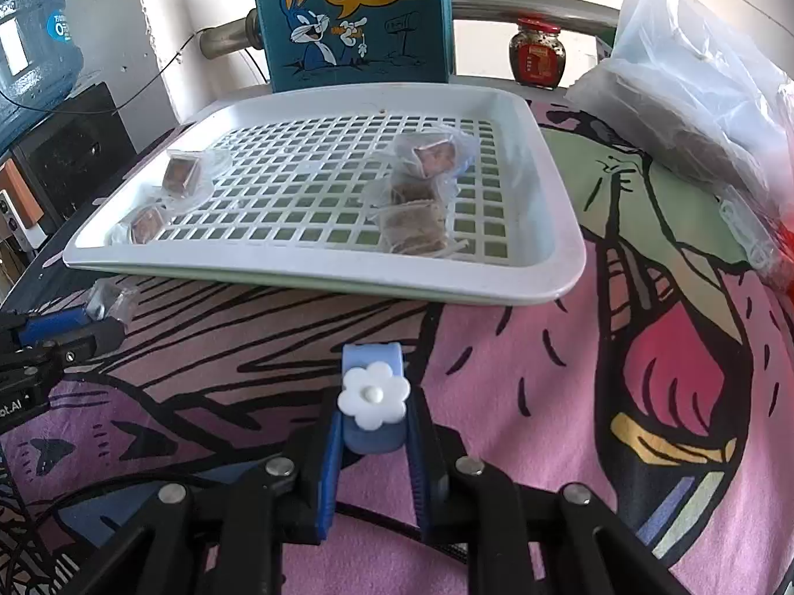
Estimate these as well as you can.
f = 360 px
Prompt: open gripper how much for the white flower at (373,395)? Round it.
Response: Roughly 2 centimetres.

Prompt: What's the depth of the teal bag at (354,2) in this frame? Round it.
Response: About 33 centimetres from the camera.

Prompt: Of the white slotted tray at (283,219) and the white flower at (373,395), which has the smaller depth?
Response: The white flower sits closer.

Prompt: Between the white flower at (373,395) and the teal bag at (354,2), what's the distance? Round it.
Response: It comes to 48 centimetres.

